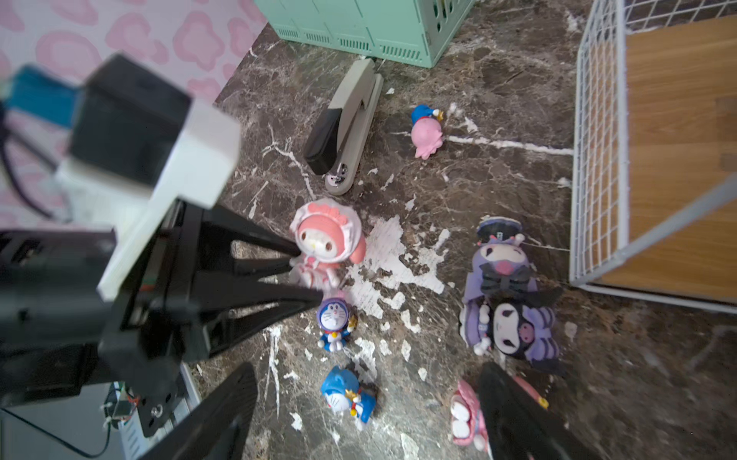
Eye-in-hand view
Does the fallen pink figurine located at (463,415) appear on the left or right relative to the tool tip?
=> From what I can see, right.
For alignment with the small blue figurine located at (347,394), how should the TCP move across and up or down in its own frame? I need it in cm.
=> Shift 1.6cm left and 11.1cm down.
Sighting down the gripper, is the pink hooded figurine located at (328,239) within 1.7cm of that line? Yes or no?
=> no
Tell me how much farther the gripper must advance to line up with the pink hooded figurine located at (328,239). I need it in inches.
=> 3.4in from the fingertips.
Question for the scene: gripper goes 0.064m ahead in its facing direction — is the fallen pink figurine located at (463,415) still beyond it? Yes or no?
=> no
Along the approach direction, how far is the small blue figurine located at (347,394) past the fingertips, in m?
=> About 0.066m.
